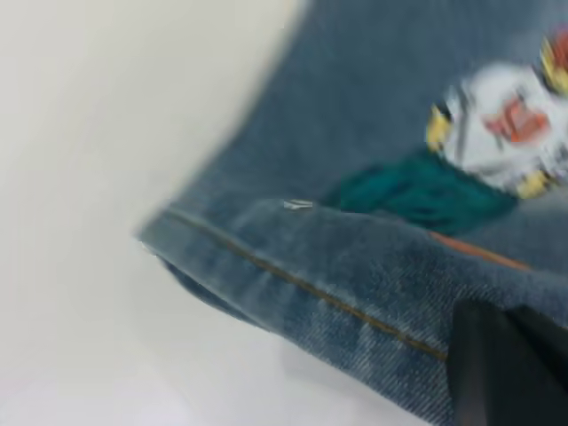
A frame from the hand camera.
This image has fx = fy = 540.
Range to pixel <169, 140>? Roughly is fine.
Somewhere near 30 cm.
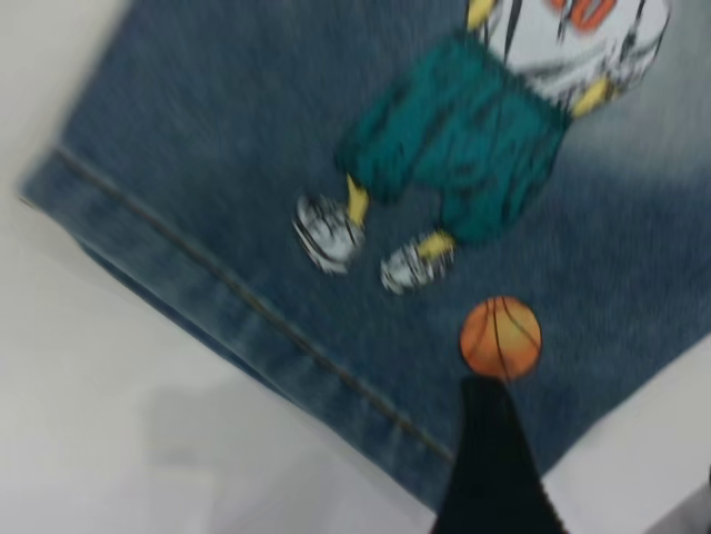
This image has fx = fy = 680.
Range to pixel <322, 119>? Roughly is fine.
Somewhere near 21 cm.
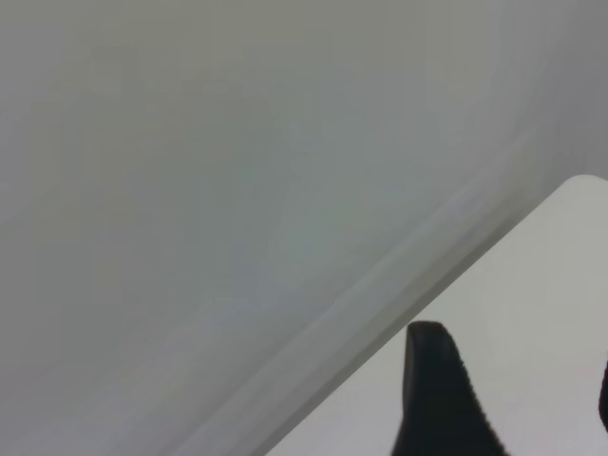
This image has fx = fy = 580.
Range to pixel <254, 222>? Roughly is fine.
Somewhere near 45 cm.
